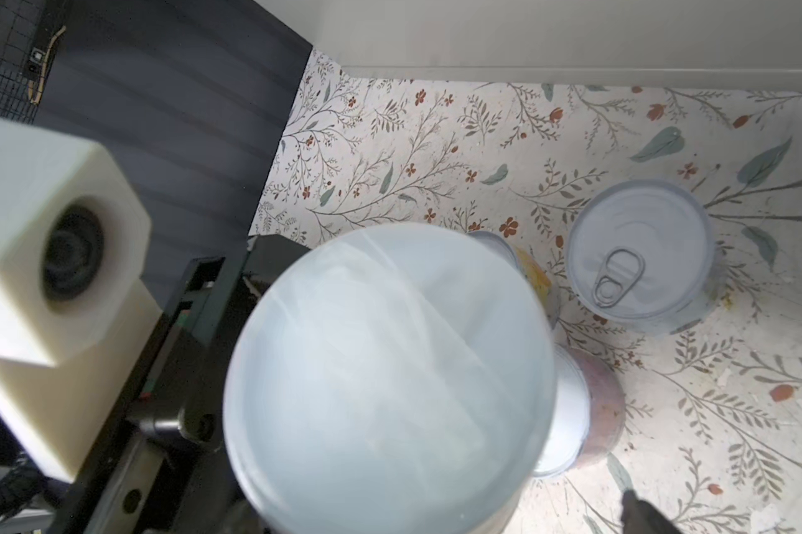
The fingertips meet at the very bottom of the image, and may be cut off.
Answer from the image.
Relative to the gripper's current aim, how far over and up or down is the white-lidded can at [641, 254] in millimeters?
Answer: right by 108, up by 1
tcp to the white-lidded can at [641, 254] along the approach axis, how far
In millimeters, please. Leave out the unit.
Answer: 143
